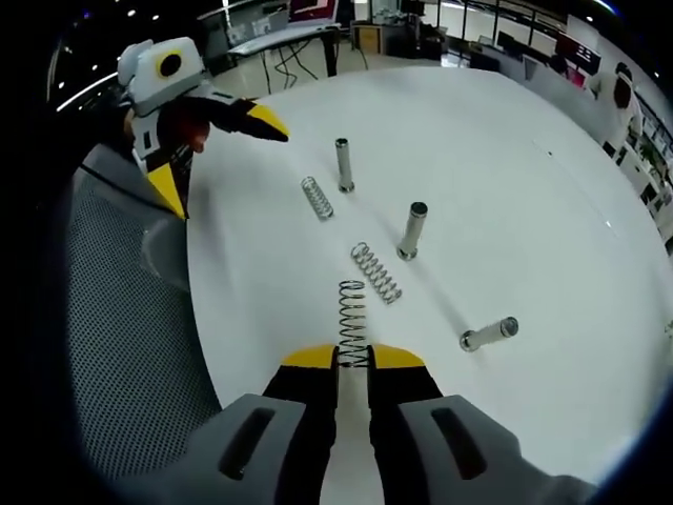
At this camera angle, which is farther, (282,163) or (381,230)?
(282,163)

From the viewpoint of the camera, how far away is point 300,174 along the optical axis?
0.828ft

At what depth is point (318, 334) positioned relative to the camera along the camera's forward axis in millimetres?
158

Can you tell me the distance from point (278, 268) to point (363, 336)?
0.09 m

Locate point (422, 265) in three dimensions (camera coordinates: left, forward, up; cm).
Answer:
(-6.5, 17.8, -1.3)

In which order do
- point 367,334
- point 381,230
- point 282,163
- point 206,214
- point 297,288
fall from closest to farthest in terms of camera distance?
point 367,334
point 297,288
point 381,230
point 206,214
point 282,163

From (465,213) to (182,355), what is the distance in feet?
1.04

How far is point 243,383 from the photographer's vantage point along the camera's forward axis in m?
0.14

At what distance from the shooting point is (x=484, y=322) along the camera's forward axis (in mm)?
147

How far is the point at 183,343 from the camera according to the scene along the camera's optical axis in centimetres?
16.5

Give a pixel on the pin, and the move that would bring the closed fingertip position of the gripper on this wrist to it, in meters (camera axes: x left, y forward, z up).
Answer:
(486, 335), offset (-0.085, -0.014, 0.009)

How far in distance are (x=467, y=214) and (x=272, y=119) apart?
0.706 ft

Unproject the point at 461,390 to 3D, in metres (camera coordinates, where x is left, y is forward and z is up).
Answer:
(-0.086, 0.123, -0.103)

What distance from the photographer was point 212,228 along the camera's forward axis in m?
0.22

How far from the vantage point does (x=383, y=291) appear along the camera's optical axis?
0.559 ft

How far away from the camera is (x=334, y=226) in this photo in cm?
20.7

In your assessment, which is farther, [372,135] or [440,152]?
[372,135]

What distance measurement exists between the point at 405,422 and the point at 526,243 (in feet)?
0.74
